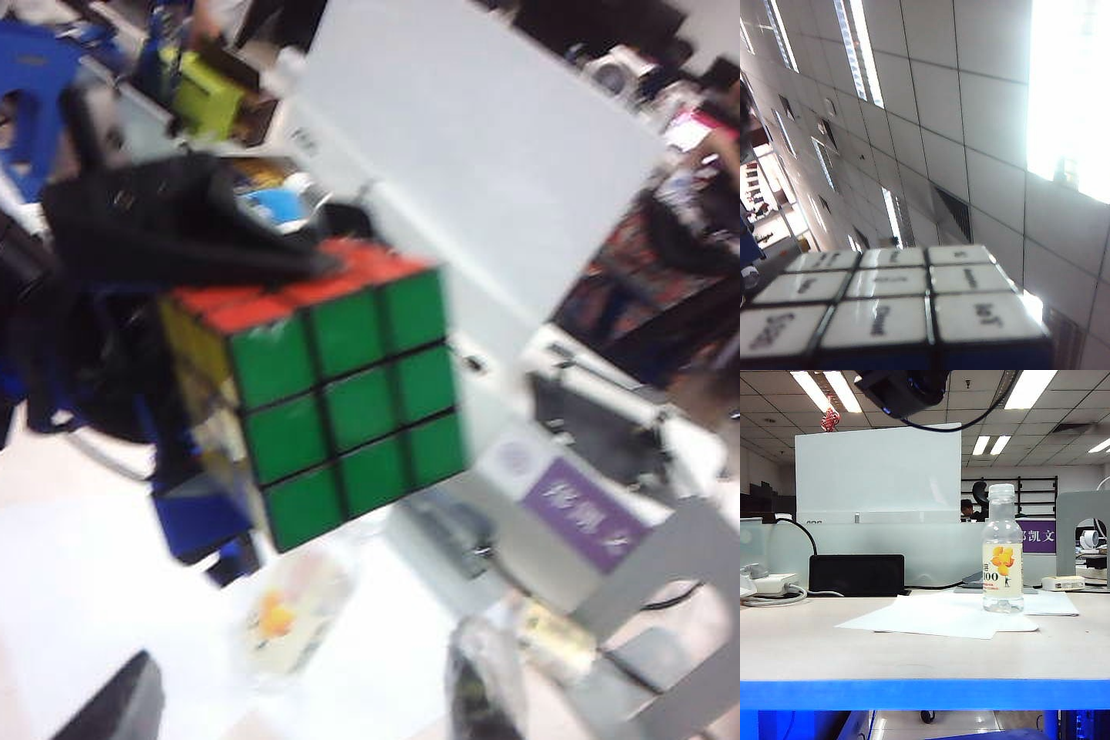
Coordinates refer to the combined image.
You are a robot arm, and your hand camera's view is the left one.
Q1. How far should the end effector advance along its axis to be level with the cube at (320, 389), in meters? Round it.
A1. Around 0.07 m.

